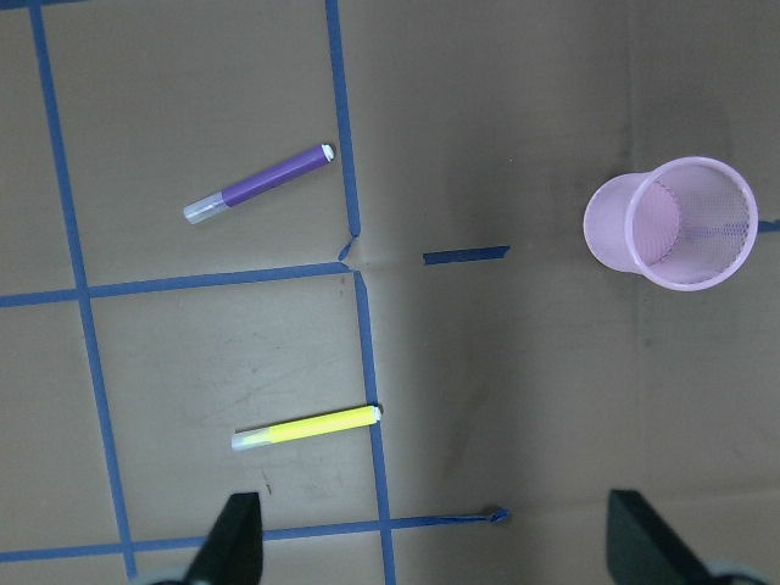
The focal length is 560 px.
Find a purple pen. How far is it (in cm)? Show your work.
Location: (321, 155)
Opposite edges: (186, 216), (332, 150)
Apparent size = √((332 - 186)² + (216 - 150)²) = 160 px
Physical size ≈ 13.6 cm
Distance = focal length × physical size / apparent size = 560 × 13.6 / 160 = 47.6 cm
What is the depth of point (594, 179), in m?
0.47
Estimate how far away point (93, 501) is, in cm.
51.3
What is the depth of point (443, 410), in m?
0.50
